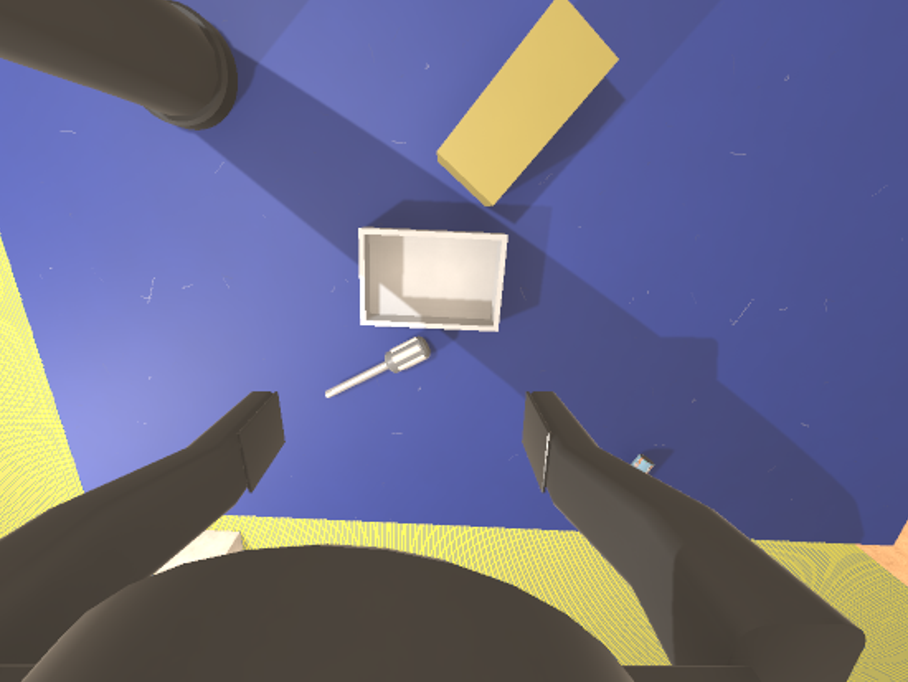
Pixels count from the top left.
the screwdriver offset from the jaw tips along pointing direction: 256 millimetres
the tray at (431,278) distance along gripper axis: 277 millimetres
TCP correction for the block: 80 millimetres right and 140 millimetres up
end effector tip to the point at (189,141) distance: 380 millimetres
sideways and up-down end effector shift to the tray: 8 millimetres right and 1 millimetre up
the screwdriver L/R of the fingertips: left
